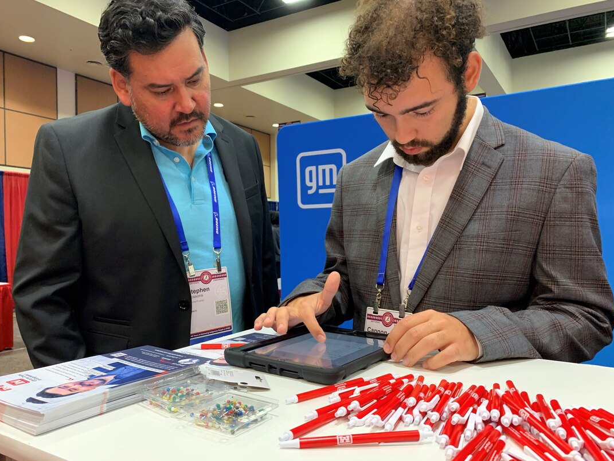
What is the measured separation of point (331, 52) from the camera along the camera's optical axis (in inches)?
253

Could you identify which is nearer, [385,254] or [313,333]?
[313,333]

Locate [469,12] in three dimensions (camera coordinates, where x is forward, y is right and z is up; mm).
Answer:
(1163, 404, 541)

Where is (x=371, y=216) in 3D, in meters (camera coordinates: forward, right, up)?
(1.33, 0.18, 0.04)

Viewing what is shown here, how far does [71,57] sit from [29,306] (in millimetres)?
6652

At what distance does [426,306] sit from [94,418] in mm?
775

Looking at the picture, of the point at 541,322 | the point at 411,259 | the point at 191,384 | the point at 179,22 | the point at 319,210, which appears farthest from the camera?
the point at 319,210

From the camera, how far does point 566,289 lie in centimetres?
101

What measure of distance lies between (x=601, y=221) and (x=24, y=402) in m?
1.81

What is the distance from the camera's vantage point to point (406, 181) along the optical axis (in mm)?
1299

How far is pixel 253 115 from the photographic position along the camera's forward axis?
1012 centimetres

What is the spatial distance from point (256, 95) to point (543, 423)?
8452 millimetres

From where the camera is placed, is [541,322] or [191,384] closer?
[191,384]

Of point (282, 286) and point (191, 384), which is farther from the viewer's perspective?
point (282, 286)

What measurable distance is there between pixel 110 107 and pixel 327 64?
17.5ft

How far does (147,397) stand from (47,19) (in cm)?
613

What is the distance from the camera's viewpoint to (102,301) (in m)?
1.46

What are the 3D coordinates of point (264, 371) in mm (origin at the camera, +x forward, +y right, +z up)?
(914, -83, -275)

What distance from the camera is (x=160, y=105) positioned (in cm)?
151

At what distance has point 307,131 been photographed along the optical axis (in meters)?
2.29

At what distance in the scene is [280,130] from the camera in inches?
94.4

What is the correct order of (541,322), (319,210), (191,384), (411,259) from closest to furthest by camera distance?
(191,384), (541,322), (411,259), (319,210)

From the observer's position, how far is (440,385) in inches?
30.9
